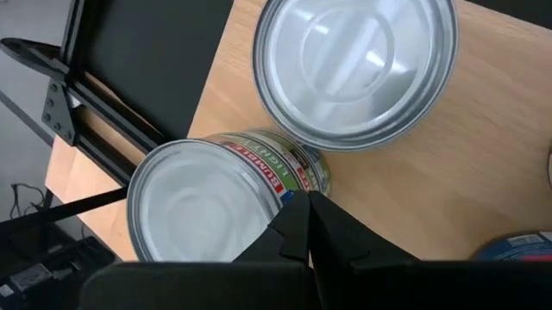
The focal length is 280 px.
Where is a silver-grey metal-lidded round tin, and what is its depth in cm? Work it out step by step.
Location: (355, 56)
Opposite edges: (254, 75), (449, 75)
Size in pixels = 449 - 254 = 195 px
True size ≈ 8.2 cm
Distance = focal length · true size / size in pixels = 280 · 8.2 / 195 = 11.8 cm
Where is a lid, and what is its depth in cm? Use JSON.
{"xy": [202, 202], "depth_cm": 13.2}
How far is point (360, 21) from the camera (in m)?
0.113
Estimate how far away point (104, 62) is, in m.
0.319
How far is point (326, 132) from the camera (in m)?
0.128
